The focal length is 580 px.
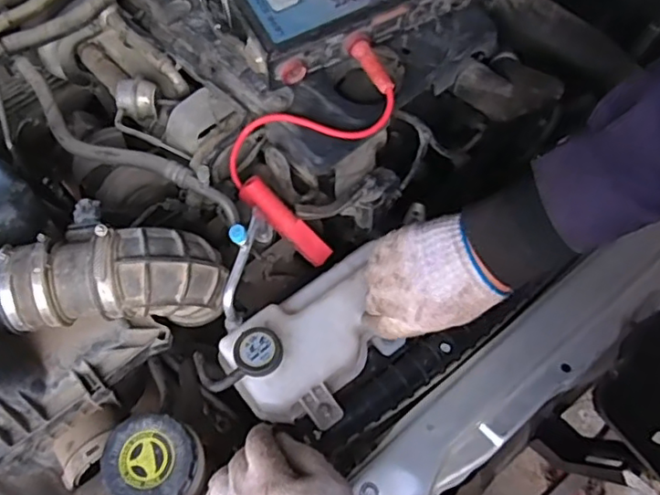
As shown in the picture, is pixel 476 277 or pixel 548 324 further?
pixel 548 324

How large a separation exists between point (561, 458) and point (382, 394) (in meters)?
0.441

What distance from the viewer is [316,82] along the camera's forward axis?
2.357ft

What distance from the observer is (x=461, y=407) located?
561 millimetres

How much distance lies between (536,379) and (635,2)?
56.3 cm

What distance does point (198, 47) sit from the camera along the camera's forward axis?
0.777 metres

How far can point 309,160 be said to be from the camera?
69.5cm

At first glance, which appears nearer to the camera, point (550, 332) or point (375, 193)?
point (550, 332)

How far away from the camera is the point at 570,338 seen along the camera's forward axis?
1.977ft

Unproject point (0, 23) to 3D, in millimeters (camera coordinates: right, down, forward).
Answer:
(-434, -295, 721)

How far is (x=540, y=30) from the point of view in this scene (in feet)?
2.684

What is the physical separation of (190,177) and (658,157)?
501mm

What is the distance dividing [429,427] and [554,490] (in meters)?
0.687

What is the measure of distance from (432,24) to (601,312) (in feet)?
1.310

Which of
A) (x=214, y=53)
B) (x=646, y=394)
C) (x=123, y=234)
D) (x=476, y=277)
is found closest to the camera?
(x=476, y=277)

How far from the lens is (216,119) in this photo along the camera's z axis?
0.749 metres

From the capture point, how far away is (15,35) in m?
0.749

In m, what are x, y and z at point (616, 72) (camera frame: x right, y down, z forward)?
(0.360, -0.223, 0.790)

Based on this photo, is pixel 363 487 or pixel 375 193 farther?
pixel 375 193

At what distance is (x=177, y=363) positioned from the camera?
865 mm

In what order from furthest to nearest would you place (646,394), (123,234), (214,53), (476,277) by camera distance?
(214,53)
(646,394)
(123,234)
(476,277)

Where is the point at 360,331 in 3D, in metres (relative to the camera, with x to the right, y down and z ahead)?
(0.029, 0.090, 0.627)

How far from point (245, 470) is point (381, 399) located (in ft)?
0.592
